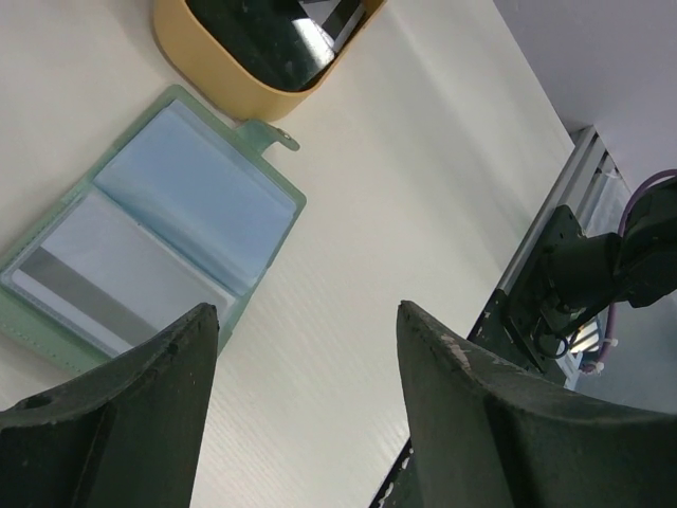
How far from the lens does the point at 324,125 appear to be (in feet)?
1.065

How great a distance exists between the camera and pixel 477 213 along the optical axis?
419 mm

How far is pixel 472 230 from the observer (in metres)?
0.406

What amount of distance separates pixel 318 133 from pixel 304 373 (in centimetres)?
16.3

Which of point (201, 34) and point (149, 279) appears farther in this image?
point (201, 34)

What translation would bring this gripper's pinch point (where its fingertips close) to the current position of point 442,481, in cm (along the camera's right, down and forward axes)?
(3.3, 3.0, -5.0)

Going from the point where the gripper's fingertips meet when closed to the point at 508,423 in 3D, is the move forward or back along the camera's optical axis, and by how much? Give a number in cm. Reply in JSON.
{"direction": "back", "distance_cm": 8.2}

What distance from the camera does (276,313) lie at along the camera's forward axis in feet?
0.859

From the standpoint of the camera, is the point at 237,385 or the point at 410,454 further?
the point at 410,454

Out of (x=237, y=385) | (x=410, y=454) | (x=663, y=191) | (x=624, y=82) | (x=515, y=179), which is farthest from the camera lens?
(x=624, y=82)

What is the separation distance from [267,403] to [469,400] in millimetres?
182

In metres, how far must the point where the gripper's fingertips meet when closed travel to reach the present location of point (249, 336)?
0.109

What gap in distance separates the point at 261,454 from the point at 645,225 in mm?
328

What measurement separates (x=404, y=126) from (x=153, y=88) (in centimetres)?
20.8

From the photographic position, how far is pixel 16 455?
0.150ft

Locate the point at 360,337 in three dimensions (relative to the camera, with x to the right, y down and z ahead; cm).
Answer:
(1.3, 5.4, 29.7)

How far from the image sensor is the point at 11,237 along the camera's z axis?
188 millimetres

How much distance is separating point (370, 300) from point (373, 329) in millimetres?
20

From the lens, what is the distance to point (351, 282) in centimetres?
30.4

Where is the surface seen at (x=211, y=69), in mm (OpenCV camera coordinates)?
(-73, -105, 255)

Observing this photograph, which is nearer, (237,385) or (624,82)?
(237,385)

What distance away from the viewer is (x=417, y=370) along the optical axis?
0.119 metres

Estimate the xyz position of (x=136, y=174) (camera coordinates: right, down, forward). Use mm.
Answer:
(-101, -40, 223)

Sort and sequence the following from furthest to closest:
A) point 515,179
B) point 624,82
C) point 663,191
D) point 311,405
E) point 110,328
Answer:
point 624,82, point 515,179, point 663,191, point 311,405, point 110,328

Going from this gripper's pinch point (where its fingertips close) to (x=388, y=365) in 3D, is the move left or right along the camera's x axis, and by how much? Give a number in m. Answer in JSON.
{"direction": "right", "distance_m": 0.044}

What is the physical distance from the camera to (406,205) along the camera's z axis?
0.359m

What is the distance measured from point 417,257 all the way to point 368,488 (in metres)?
0.164
